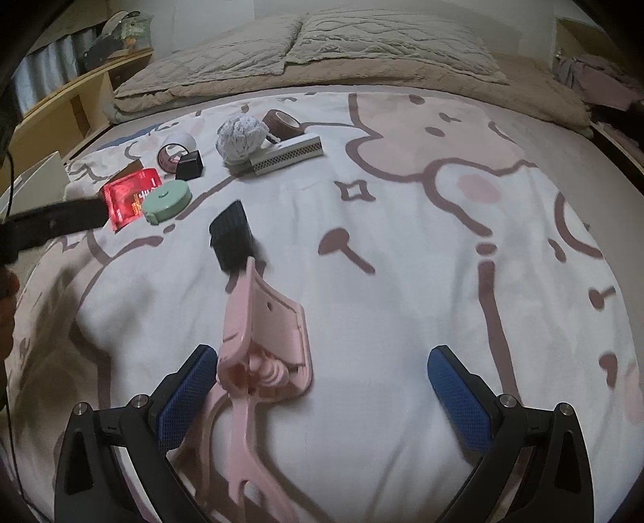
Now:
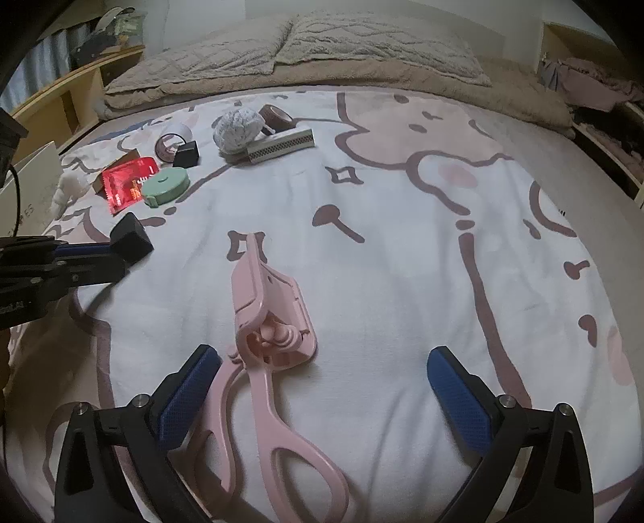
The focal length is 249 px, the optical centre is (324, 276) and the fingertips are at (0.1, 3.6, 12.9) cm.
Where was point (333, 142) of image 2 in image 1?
[344, 150]
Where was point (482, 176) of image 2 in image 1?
[504, 188]
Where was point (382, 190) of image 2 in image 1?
[396, 208]
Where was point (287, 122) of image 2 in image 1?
[294, 128]
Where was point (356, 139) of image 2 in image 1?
[369, 147]
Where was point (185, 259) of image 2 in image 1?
[183, 286]
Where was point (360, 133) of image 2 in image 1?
[373, 139]
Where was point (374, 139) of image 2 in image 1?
[388, 146]
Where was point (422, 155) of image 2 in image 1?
[440, 163]
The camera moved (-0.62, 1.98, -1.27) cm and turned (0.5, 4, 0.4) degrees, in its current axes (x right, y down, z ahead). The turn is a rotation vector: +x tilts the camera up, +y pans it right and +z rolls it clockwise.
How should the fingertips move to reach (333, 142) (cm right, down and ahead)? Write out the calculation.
In image 1: (344, 150)
Lens distortion: too large to triangulate
Depth ≈ 22.3 cm
Right of the camera ≈ 0.9 cm
Down from the camera ≈ -13.5 cm
From the fingertips = (right, down, depth) - fingertips = (0.9, -13.5, 22.3) - (0.1, 3.6, 12.9) = (0.8, -17.1, 9.4) cm
Is that point where the fingertips would close? no
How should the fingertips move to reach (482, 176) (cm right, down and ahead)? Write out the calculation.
In image 1: (504, 188)
Lens distortion: too large to triangulate
Depth ≈ 18.9 cm
Right of the camera ≈ 15.1 cm
Down from the camera ≈ -9.6 cm
From the fingertips = (right, down, depth) - fingertips = (15.1, -9.6, 18.9) - (0.1, 3.6, 12.9) = (15.0, -13.2, 6.0) cm
Is that point where the fingertips would close? no
